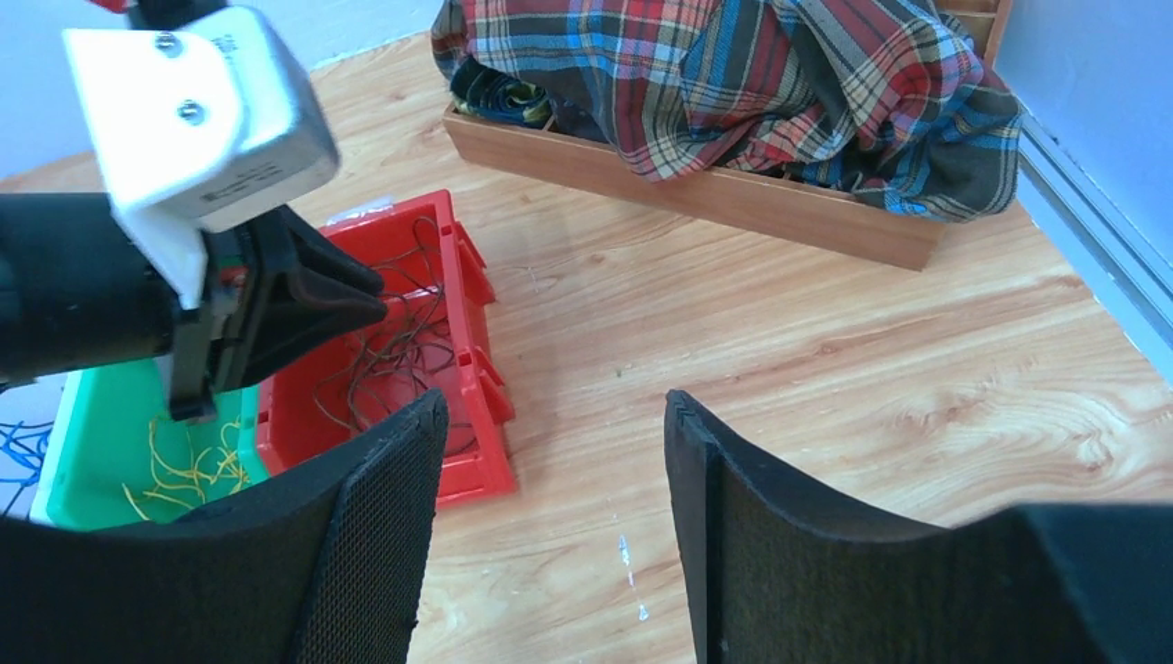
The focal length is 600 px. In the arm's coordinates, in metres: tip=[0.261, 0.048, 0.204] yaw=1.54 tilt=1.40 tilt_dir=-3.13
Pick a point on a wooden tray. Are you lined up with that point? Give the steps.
Wooden tray: pixel (719, 201)
Going straight down, the gripper lands at: (649, 548)
Offset right in the picture ≈ 0.060 m
Offset up in the picture ≈ 0.208 m
Picture right, in the arm's axes = (cos(yaw), sin(yaw)) = (cos(1.54), sin(1.54)) = (0.031, 1.000)
Picture up, in the arm's axes = (-sin(yaw), cos(yaw)) = (-1.000, 0.031)
Move = offset right · picture right + offset up · picture up = 0.060 · (0.031, 1.000) + 0.208 · (-1.000, 0.031) = (-0.206, 0.066) m
New position = tip + move = (0.261, 0.048) + (-0.206, 0.066) = (0.055, 0.114) m
Distance to move = √((-0.206)² + 0.066²) = 0.216 m
Lined up (within 0.02 m)? 0.216 ≥ 0.02, so no
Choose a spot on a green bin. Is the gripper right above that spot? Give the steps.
Green bin: pixel (62, 443)
Going straight down, the gripper lands at: (649, 548)
Offset right in the picture ≈ -0.318 m
Offset up in the picture ≈ 0.050 m
Picture right, in the arm's axes = (cos(yaw), sin(yaw)) = (cos(1.54), sin(1.54)) = (0.031, 1.000)
Picture up, in the arm's axes = (-sin(yaw), cos(yaw)) = (-1.000, 0.031)
Move = offset right · picture right + offset up · picture up = -0.318 · (0.031, 1.000) + 0.050 · (-1.000, 0.031) = (-0.060, -0.316) m
New position = tip + move = (0.261, 0.048) + (-0.060, -0.316) = (0.201, -0.268) m
Distance to move = √((-0.060)² + (-0.316)²) = 0.322 m
Lined up (within 0.02 m)? 0.322 ≥ 0.02, so no
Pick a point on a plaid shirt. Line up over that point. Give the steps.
Plaid shirt: pixel (775, 83)
Going straight down, the gripper lands at: (649, 548)
Offset right in the picture ≈ 0.091 m
Offset up in the picture ≈ 0.211 m
Picture right, in the arm's axes = (cos(yaw), sin(yaw)) = (cos(1.54), sin(1.54)) = (0.031, 1.000)
Picture up, in the arm's axes = (-sin(yaw), cos(yaw)) = (-1.000, 0.031)
Move = offset right · picture right + offset up · picture up = 0.091 · (0.031, 1.000) + 0.211 · (-1.000, 0.031) = (-0.208, 0.098) m
New position = tip + move = (0.261, 0.048) + (-0.208, 0.098) = (0.053, 0.146) m
Distance to move = √((-0.208)² + 0.098²) = 0.230 m
Lined up before moving (within 0.02 m)? 0.230 ≥ 0.02, so no
